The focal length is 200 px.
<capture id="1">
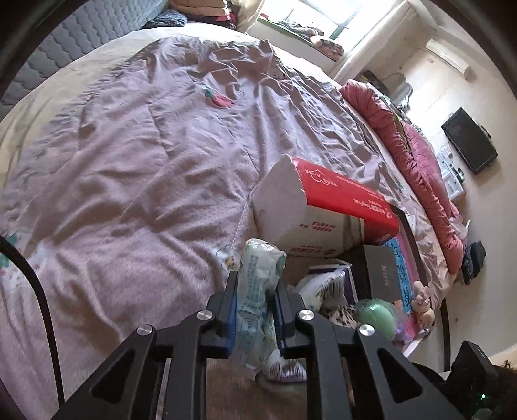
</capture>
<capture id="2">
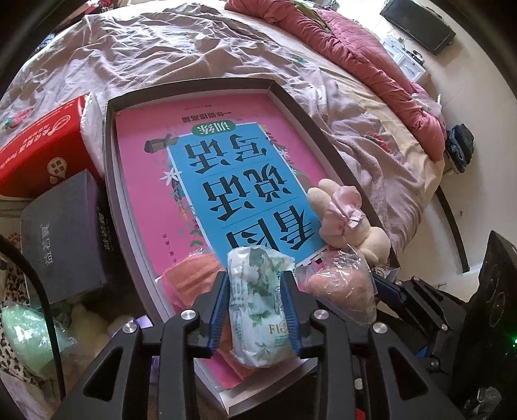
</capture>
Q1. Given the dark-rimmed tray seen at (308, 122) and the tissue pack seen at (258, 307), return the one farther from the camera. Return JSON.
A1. {"value": "dark-rimmed tray"}

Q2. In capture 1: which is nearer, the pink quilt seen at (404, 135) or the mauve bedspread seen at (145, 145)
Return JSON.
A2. {"value": "mauve bedspread"}

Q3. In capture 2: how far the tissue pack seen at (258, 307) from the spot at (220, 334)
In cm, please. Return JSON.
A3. {"value_cm": 3.5}

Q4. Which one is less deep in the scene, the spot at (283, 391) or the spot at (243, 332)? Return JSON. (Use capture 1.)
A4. {"value": "spot at (243, 332)"}

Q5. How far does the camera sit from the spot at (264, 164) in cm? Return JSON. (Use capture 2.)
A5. {"value_cm": 20.0}

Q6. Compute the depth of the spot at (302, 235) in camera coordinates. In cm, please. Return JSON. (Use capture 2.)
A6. {"value_cm": 18.5}

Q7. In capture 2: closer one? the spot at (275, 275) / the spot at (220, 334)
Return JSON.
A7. {"value": "spot at (220, 334)"}

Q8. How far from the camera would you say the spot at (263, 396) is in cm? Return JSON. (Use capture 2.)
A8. {"value_cm": 10.0}

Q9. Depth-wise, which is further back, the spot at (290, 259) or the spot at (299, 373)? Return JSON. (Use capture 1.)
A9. {"value": "spot at (290, 259)"}

